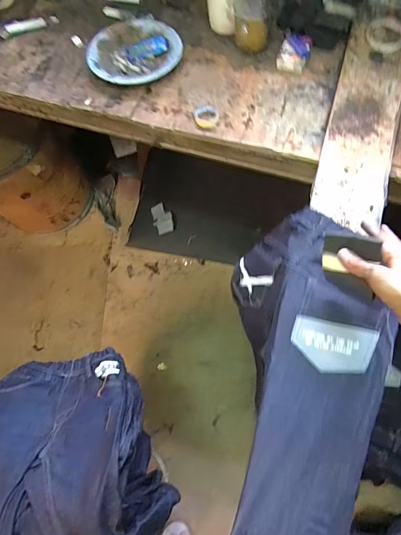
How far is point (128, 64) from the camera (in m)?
0.77
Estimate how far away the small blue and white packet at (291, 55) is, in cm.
78.8
